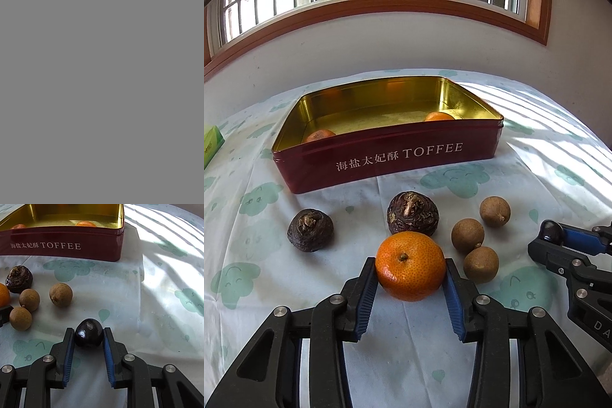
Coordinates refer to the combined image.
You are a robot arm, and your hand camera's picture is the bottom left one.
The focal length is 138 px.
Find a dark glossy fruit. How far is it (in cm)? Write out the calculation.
Location: (88, 332)
Opposite edges: (74, 332), (103, 332)
Span in the image = 103 − 74 = 29 px
Actual span ≈ 2.4 cm
Distance = focal length × actual span / span in the image = 138 × 2.4 / 29 = 11.4 cm
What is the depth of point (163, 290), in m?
0.157
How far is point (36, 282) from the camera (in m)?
0.168
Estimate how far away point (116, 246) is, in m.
0.169
